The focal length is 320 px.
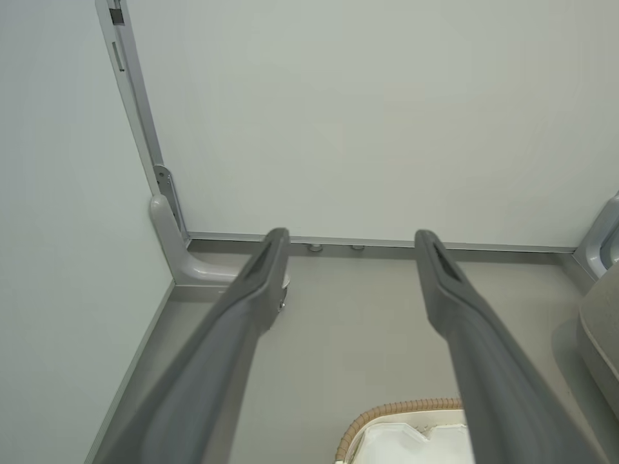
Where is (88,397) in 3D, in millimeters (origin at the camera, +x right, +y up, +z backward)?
(-259, -196, -394)

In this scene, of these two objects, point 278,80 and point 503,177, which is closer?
point 278,80

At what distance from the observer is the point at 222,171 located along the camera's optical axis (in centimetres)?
61.6

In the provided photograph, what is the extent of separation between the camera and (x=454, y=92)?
501 mm

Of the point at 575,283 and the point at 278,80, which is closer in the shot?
the point at 278,80

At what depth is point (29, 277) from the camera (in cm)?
30.6

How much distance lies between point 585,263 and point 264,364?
779 millimetres

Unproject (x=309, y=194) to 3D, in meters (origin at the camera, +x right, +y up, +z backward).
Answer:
(0.003, 0.077, -0.643)

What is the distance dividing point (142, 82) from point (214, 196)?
0.230 meters

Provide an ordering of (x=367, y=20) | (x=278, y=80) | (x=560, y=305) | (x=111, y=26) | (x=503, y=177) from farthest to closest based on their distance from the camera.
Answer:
(x=560, y=305)
(x=503, y=177)
(x=278, y=80)
(x=367, y=20)
(x=111, y=26)

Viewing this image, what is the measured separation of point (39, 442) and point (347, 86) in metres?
0.582

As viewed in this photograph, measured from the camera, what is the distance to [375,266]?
76.1 centimetres

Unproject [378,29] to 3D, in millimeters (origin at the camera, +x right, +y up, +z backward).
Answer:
(104, 305, -450)

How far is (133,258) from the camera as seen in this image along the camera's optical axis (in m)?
0.476

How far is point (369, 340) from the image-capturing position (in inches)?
23.93

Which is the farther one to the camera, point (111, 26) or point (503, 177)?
point (503, 177)

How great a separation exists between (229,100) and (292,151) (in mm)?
134

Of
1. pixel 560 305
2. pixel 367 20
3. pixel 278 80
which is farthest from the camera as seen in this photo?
pixel 560 305

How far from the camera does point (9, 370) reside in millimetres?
287

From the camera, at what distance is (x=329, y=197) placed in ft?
2.118

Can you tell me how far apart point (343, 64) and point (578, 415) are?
71.0 cm

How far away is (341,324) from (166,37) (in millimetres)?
575

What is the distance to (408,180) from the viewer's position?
24.11 inches
